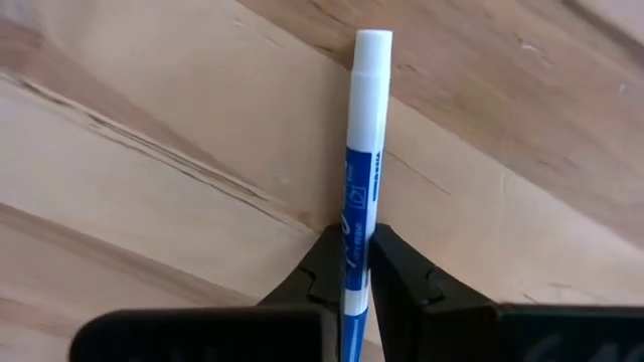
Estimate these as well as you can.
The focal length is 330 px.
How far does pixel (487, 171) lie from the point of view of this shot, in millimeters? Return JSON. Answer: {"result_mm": 81}
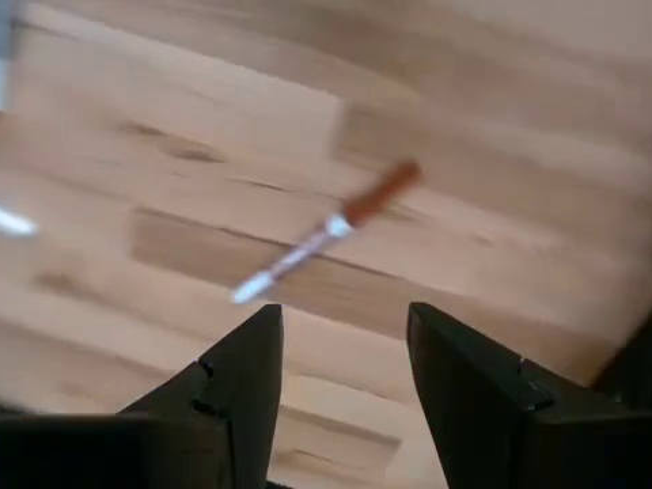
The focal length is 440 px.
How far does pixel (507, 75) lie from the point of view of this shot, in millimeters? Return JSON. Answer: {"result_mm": 202}
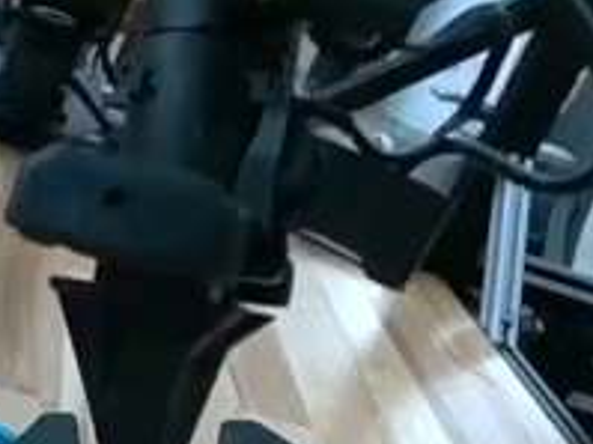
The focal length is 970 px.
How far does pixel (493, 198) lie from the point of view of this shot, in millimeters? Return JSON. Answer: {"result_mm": 814}
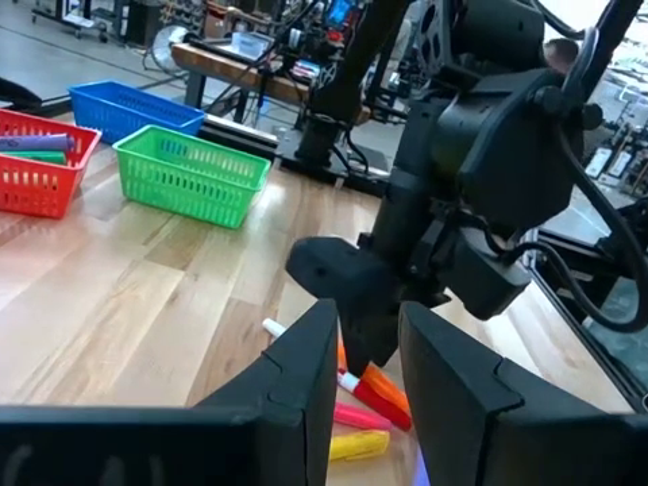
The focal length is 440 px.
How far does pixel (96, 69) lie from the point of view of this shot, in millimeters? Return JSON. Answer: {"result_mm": 3284}
